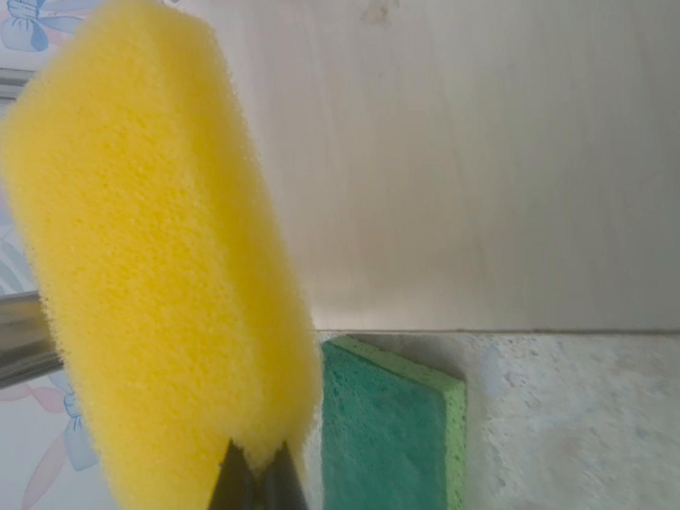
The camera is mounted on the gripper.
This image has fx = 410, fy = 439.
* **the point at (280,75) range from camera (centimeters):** 15.2
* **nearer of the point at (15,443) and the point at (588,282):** point at (588,282)
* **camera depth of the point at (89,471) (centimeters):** 46.2
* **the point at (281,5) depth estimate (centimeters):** 14.6
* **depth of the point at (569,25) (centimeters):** 9.1
